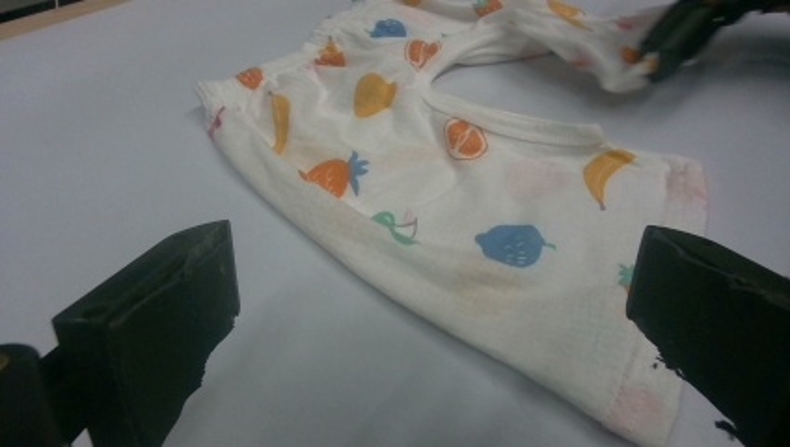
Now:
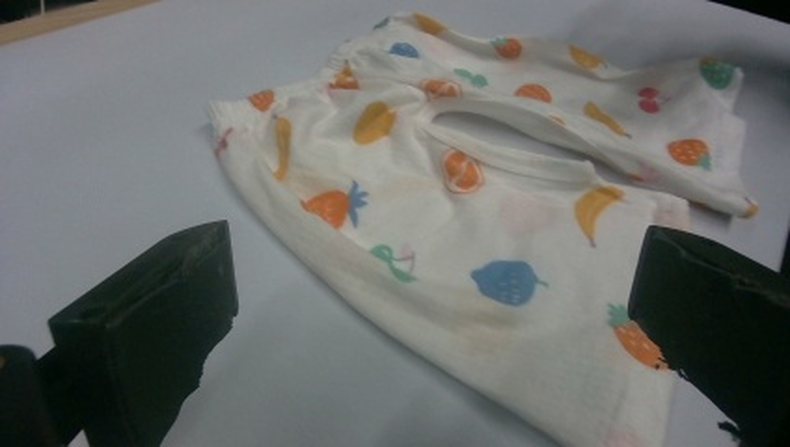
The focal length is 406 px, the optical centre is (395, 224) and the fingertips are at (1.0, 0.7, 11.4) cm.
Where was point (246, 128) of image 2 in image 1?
[238, 106]
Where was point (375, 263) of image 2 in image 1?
[376, 229]
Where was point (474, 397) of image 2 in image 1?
[478, 357]
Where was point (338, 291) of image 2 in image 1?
[339, 257]
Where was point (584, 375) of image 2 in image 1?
[593, 334]
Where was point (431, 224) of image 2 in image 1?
[434, 191]
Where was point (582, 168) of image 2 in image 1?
[590, 131]
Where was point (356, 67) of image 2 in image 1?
[341, 43]
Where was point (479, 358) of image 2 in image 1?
[484, 319]
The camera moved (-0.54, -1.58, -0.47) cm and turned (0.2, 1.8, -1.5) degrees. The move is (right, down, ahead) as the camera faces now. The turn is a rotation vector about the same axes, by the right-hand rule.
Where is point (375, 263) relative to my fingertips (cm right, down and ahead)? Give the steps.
In image 1: (376, 229)
Lens distortion: small
Without the rotation = (376, 229) rotated by (-0.2, -1.8, 1.5) degrees = (363, 230)
Disparity in y = 230 - 263 = -33 px
Pixels from centre = 230 - 224 = 6 px
Depth = (focal length * move down - pixels from centre * move ahead) / disparity = (406 * (-1.58) - 6 * (-0.47)) / (-33) = (-641.48 - (-2.82)) / (-33) = -638.66 / (-33) = 19.4 cm
Right of the camera = (x - centre x) * depth / focal length = (375 - 395) * 19.4 / 406 = -1.0 cm
Down from the camera = (y - centre y) * depth / focal length = (263 - 224) * 19.4 / 406 = 1.9 cm
From the fingertips = (right, down, depth) - fingertips = (-1.0, 1.9, 19.4) - (1.0, 0.7, 11.4) = (-2.0, 1.2, 8.0) cm
Between the fingers? no
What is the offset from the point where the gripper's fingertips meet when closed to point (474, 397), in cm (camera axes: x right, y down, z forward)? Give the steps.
In image 1: (478, 357)
Lens distortion: small
Without the rotation = (478, 357) rotated by (-0.2, -1.8, 1.5) degrees = (461, 360)
Disparity in y = 360 - 397 = -37 px
Pixels from centre = 360 - 224 = 136 px
Depth = (focal length * move down - pixels from centre * move ahead) / disparity = (406 * (-1.58) - 136 * (-0.47)) / (-37) = (-641.48 - (-63.92)) / (-37) = -577.56 / (-37) = 15.6 cm
Right of the camera = (x - centre x) * depth / focal length = (474 - 395) * 15.6 / 406 = 3.0 cm
Down from the camera = (y - centre y) * depth / focal length = (397 - 224) * 15.6 / 406 = 6.6 cm
From the fingertips = (right, down, depth) - fingertips = (3.0, 6.6, 15.6) - (1.0, 0.7, 11.4) = (2.0, 5.9, 4.2) cm
Between the fingers? no
